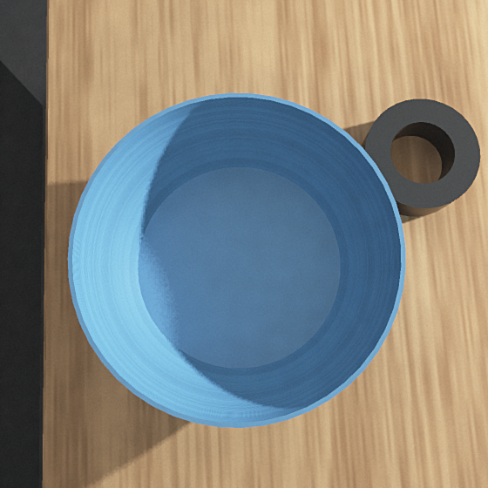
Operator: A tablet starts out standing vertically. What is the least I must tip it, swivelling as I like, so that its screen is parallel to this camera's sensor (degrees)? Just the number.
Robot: 81
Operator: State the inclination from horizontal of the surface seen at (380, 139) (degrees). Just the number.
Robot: 0
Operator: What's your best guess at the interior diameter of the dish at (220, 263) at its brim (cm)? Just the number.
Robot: 14.0
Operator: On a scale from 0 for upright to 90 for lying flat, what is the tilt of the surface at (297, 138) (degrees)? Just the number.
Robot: 23
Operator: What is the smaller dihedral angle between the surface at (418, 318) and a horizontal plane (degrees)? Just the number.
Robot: 0
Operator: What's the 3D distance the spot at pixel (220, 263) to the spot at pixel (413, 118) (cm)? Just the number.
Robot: 12.1
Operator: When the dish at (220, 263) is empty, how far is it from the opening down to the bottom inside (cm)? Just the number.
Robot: 4.3
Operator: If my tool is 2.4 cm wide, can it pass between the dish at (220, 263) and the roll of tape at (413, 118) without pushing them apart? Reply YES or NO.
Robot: NO.
